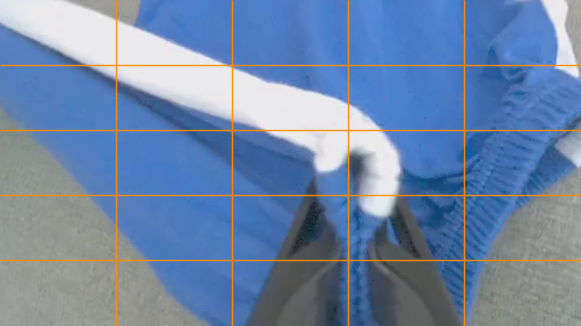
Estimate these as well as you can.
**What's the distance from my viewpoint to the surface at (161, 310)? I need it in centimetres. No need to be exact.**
23

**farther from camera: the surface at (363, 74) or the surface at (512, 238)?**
surface at (363, 74)

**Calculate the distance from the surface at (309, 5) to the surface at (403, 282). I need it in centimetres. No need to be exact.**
17

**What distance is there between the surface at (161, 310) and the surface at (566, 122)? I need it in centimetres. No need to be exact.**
18

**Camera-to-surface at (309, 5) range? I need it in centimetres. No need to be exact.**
22

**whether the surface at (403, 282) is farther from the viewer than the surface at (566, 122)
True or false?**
False

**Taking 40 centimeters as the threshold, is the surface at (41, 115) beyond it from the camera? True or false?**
False

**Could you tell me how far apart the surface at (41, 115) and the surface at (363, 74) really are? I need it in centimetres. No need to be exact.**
12

